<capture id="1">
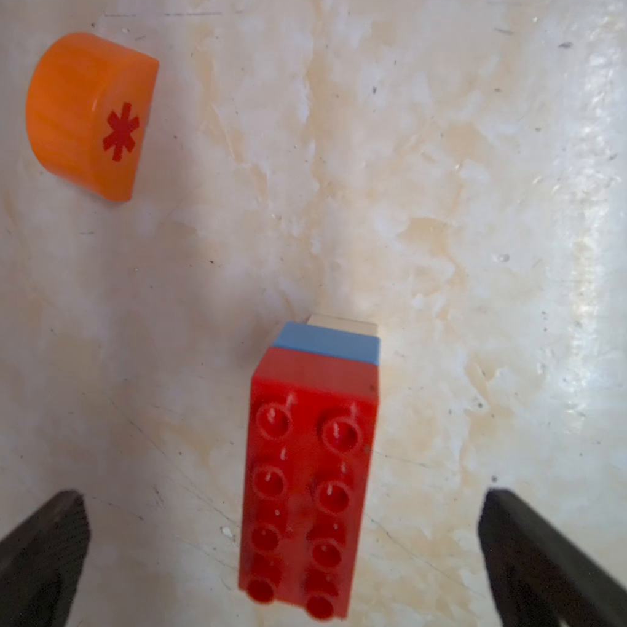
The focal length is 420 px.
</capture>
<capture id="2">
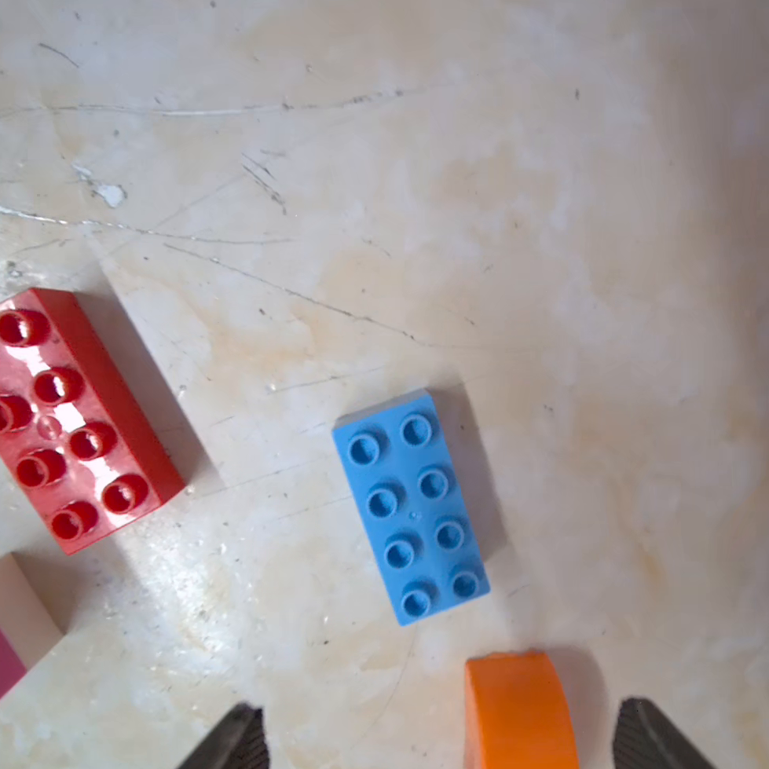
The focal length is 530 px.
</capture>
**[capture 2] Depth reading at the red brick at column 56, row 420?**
5.8 inches

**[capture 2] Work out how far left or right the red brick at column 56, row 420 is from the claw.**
4.2 inches left

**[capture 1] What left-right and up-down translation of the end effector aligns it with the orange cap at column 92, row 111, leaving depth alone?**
2.9 inches left, 2.7 inches up

